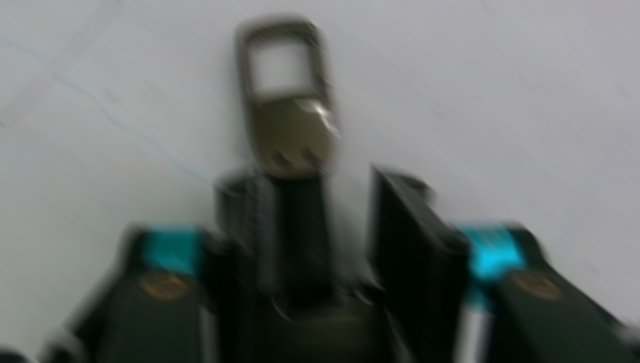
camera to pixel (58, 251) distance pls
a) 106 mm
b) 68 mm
a
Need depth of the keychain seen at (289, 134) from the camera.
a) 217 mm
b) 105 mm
b
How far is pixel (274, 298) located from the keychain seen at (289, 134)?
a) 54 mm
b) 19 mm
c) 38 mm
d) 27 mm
c
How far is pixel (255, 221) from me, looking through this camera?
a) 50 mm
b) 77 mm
b
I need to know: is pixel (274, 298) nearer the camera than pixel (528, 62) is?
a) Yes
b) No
a
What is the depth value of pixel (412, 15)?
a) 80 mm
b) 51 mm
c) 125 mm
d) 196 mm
c
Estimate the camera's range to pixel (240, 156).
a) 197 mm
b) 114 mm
b
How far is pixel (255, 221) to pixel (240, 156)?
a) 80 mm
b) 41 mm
b
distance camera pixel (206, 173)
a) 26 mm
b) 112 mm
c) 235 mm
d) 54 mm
b
